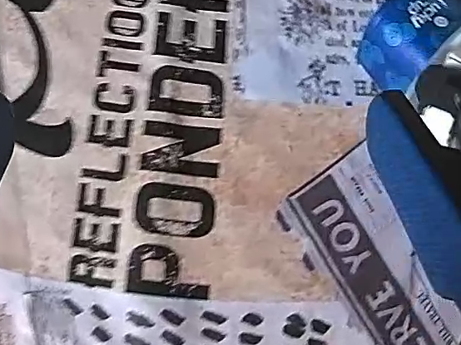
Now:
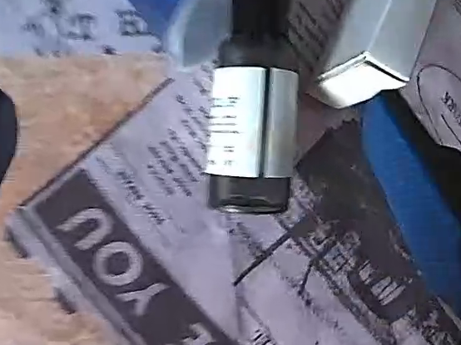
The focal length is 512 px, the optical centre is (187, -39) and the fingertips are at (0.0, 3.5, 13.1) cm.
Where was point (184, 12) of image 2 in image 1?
[417, 80]
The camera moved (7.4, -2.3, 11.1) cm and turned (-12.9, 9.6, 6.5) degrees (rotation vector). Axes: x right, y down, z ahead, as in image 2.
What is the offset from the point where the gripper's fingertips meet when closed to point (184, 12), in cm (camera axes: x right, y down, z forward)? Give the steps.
In image 1: (417, 80)
Lens distortion: too large to triangulate
Depth by eye ≈ 13.3 cm
Right of the camera = (x - centre x) · depth / focal length = (184 - 187) · 13.3 / 512 = -0.1 cm
Down from the camera = (y - centre y) · depth / focal length = (12 - (-39)) · 13.3 / 512 = 1.3 cm
From the fingertips = (right, down, depth) - fingertips = (-0.1, 1.3, 13.3) - (0.0, 3.5, 13.1) = (-0.1, -2.2, 0.2) cm
Would the fingertips close on that exact spot? no
